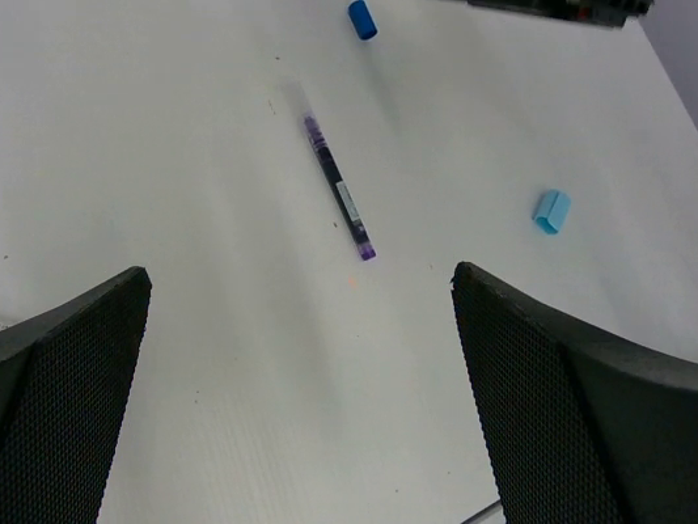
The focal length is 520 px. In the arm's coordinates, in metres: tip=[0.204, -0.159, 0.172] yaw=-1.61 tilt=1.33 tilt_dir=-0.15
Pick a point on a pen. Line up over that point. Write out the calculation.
Pen: pixel (337, 186)
Spot straight below the gripper: (177, 356)
Offset right in the image ≈ 0.099 m
Offset up in the image ≈ 0.123 m
Image right, in the arm's axes = (cos(yaw), sin(yaw)) = (cos(-1.61), sin(-1.61)) = (-0.039, -0.999)
Image up, in the arm's axes = (-sin(yaw), cos(yaw)) = (0.999, -0.039)
Move = offset right × image right + offset up × image up = 0.099 × (-0.039, -0.999) + 0.123 × (0.999, -0.039) = (0.119, -0.104) m
Goal = tip + move = (0.204, -0.159) + (0.119, -0.104) = (0.323, -0.263) m
Distance to move = √(0.119² + (-0.104)²) = 0.158 m
Already lined up (within 0.02 m)? 0.158 ≥ 0.02, so no
